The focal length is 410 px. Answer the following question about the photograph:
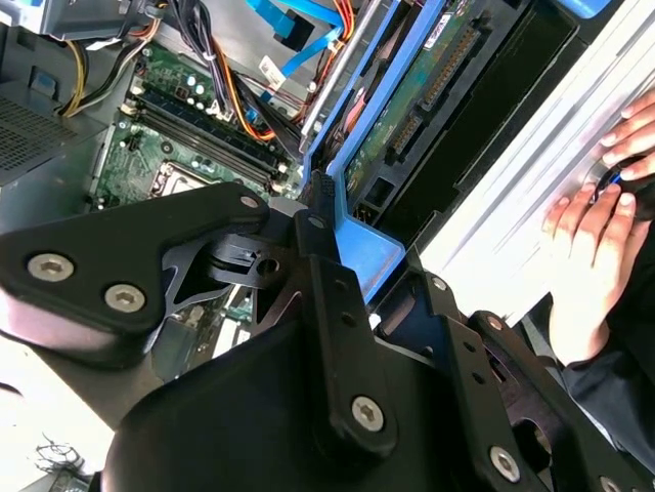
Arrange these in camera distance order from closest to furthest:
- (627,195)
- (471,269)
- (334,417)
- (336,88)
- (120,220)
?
(334,417) → (120,220) → (336,88) → (627,195) → (471,269)

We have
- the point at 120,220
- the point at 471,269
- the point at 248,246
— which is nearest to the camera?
the point at 120,220

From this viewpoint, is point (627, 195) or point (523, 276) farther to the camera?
point (523, 276)

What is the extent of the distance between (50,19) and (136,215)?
20.4 cm

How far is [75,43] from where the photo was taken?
314 mm

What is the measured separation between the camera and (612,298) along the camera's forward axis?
0.433 metres

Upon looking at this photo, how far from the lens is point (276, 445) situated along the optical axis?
0.201 ft

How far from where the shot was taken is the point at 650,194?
37.6 centimetres

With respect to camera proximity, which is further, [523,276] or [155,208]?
[523,276]

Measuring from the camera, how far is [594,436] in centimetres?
9.2

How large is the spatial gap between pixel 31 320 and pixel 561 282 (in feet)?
1.681

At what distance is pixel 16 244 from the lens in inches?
2.65

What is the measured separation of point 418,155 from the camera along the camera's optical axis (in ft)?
0.474

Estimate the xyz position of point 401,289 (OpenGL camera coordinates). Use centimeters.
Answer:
(2.5, -1.5, -13.2)

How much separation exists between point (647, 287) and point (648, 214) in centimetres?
19.7

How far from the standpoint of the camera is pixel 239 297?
39.6cm

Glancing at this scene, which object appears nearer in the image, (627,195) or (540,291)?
(627,195)

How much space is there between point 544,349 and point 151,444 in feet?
3.370

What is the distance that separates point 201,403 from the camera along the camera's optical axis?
0.202 ft

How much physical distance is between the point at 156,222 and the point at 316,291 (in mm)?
38

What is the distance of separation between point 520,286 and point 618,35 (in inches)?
10.87

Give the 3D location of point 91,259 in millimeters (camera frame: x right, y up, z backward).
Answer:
(-42, -3, -72)

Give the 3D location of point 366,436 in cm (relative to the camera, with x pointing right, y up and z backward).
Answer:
(0.6, -3.0, -6.2)
